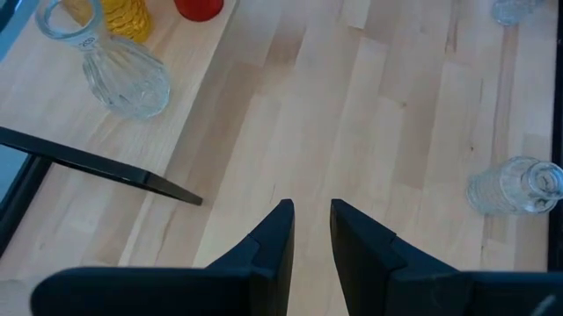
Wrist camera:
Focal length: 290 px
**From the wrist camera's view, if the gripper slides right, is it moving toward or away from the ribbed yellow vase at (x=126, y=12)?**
away from

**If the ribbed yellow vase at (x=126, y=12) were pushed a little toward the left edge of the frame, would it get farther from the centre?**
yes

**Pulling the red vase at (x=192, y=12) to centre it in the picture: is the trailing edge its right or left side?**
left

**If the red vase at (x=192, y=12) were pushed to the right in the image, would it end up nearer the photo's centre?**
yes

